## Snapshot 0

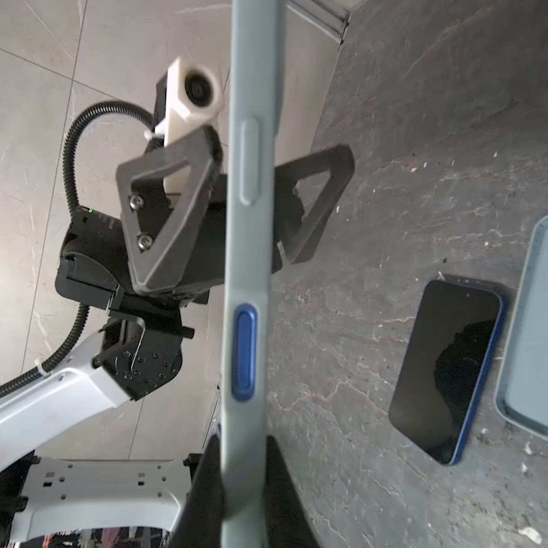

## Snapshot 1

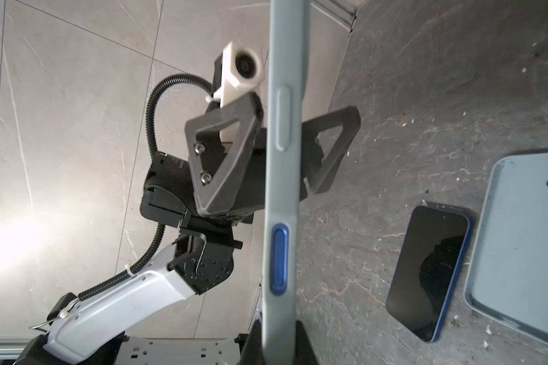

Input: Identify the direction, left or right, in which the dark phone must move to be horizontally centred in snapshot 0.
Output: left
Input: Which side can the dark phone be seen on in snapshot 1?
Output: right
